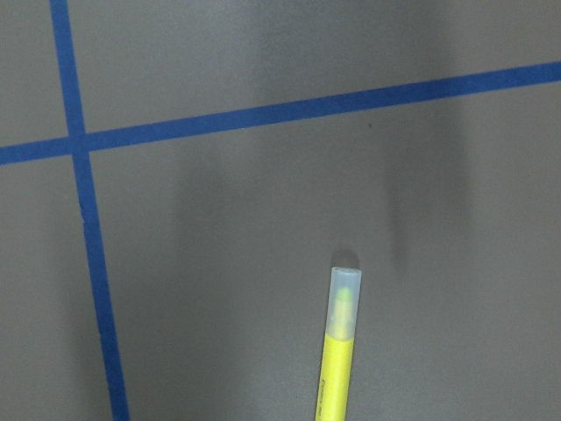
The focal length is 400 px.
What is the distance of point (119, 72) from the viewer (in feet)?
0.726

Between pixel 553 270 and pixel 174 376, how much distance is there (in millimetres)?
216

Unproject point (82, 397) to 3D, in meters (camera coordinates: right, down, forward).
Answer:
(-0.116, 0.111, 0.237)

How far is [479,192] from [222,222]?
0.139 metres

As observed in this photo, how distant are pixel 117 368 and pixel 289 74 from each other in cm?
19.3

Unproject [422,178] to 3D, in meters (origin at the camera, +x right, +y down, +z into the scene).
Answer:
(0.075, -0.016, 0.215)

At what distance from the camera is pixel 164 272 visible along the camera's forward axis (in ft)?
0.748

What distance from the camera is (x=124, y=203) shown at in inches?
8.92

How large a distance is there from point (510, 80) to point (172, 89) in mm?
178

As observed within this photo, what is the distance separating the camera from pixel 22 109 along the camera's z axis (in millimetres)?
226

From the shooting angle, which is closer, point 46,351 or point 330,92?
point 330,92

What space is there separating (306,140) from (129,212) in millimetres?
106

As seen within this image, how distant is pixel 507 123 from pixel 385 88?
66 millimetres

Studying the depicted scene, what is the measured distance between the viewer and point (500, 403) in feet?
0.725

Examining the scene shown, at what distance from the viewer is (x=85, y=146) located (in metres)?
0.226

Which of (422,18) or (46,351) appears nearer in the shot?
(422,18)

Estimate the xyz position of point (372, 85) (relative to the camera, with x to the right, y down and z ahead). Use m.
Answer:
(0.048, -0.065, 0.214)

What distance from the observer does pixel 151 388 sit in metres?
0.233

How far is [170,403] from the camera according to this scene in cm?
23.3

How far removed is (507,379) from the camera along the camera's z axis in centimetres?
22.0
